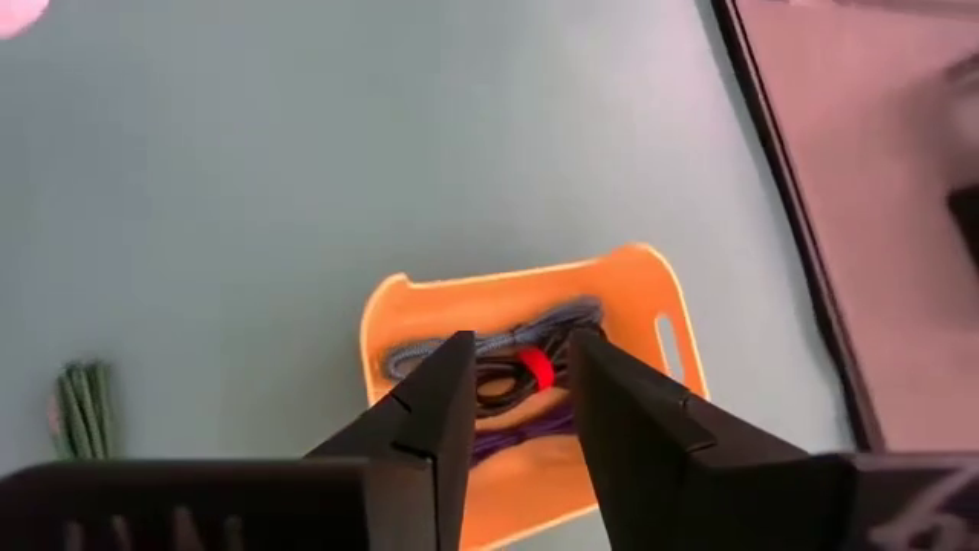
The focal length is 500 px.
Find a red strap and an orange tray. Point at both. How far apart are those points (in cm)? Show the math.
Red strap: pixel (531, 354), depth ~ 33.1 cm
Orange tray: pixel (528, 492), depth ~ 30.9 cm
Offset in the image plane ~ 8.3 cm
Depth offset = 33.1 - 30.9 = 2.2 cm
Straight-line distance = sqrt(offset in the image plane**2 + depth offset**2) = sqrt(8.3**2 + 2.2**2) = 8.6 cm
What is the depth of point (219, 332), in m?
0.293
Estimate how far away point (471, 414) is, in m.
0.091
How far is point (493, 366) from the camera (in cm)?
32.8
